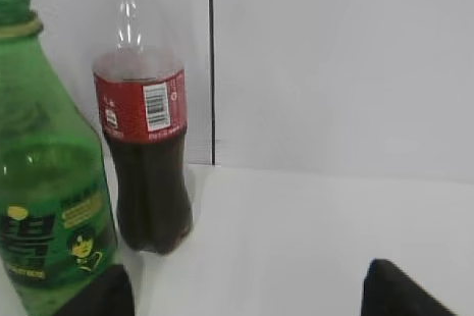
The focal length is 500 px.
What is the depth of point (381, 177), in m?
0.509
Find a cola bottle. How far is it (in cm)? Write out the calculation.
Pixel: (139, 75)
Edges: (100, 115), (187, 108)
Size in the image = sqrt((187 - 100)**2 + (115 - 108)**2) = 87 px
Actual size ~ 6.0 cm
Distance = focal length * actual size / size in the image = 500 * 6.0 / 87 = 34.5 cm
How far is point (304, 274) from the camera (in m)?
0.390
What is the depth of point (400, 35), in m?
0.433
